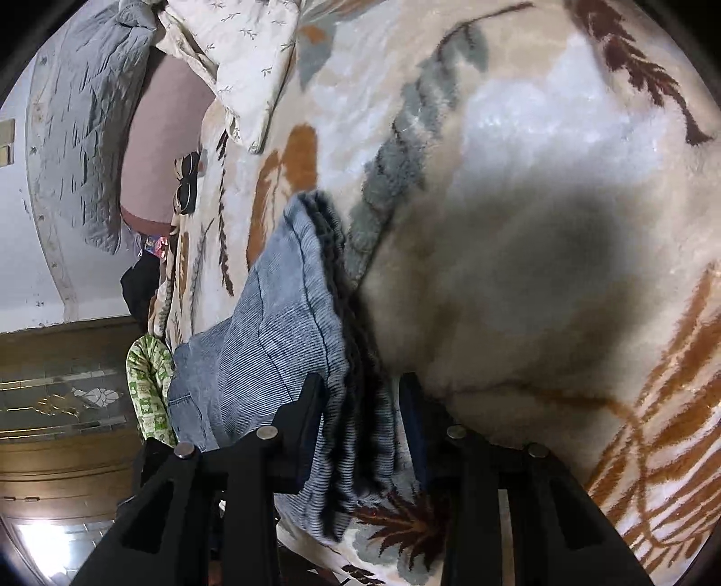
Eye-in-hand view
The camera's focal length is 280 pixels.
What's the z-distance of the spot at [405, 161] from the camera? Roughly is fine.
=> ~11 cm
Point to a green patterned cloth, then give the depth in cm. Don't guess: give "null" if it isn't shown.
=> [149, 388], 58 cm
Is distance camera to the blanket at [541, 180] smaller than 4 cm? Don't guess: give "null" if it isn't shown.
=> nope
